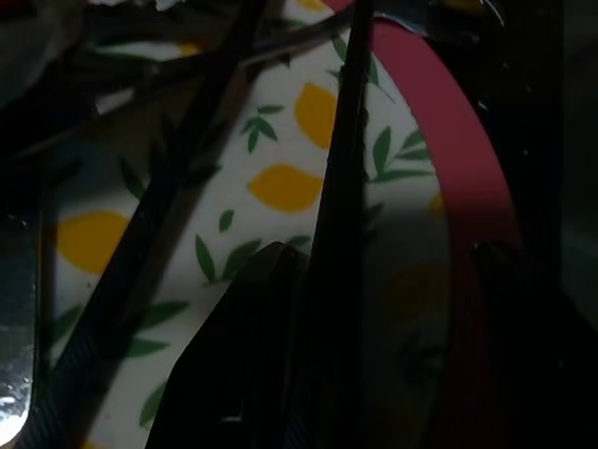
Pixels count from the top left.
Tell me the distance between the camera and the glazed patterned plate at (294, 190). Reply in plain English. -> About 121 millimeters.
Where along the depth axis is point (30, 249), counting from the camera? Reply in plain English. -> 107 millimeters.
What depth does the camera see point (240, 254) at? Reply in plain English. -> 115 millimeters from the camera.
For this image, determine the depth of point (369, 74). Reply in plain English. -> I'd say 132 millimeters.
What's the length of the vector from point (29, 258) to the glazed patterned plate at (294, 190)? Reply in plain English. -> The distance is about 54 millimeters.
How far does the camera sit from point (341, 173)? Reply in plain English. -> 120 millimeters or so.
